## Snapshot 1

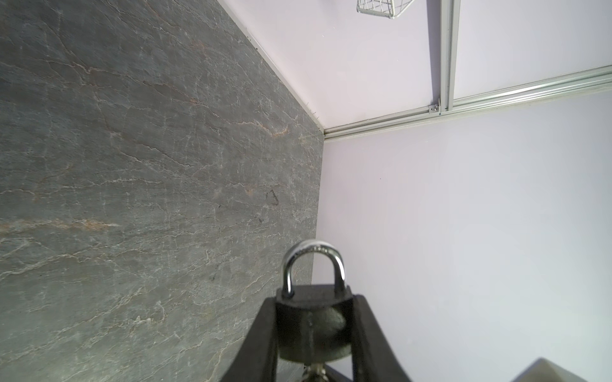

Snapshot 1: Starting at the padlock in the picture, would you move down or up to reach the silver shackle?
Up.

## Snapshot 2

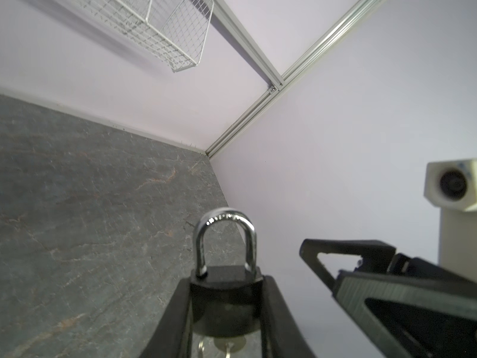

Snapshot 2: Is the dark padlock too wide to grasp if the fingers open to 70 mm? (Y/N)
N.

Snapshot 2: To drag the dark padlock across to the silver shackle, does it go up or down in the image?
Up.

